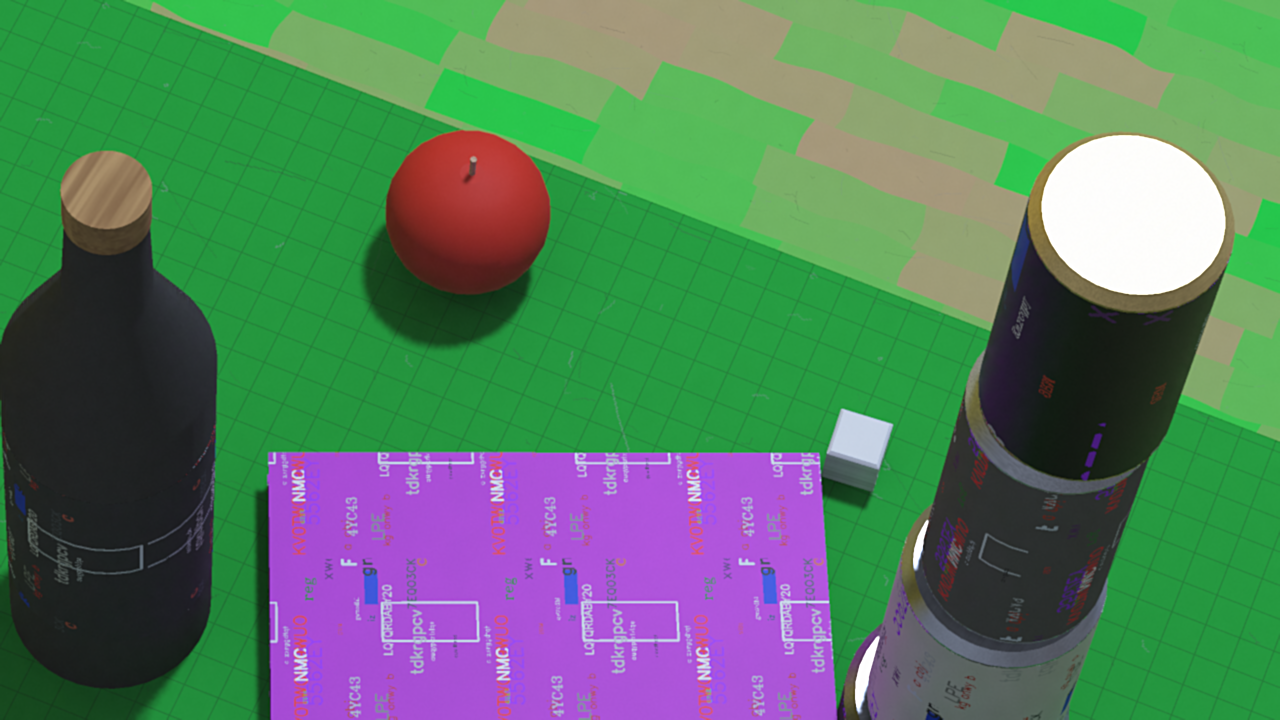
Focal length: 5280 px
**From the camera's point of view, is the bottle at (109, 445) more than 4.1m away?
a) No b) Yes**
a)

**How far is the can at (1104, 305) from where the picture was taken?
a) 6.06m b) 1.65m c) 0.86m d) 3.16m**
b)

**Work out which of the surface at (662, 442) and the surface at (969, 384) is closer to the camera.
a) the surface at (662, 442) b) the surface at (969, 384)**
b)

